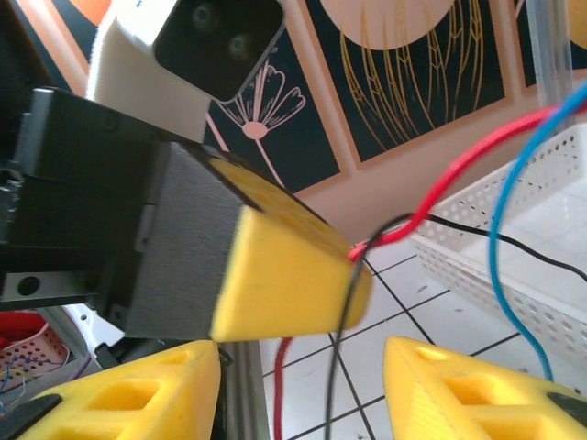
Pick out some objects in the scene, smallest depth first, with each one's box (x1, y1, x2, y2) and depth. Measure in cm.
white plastic basket: [413, 124, 587, 365]; 50.8 cm
pink plastic basket: [0, 324, 69, 392]; 65.7 cm

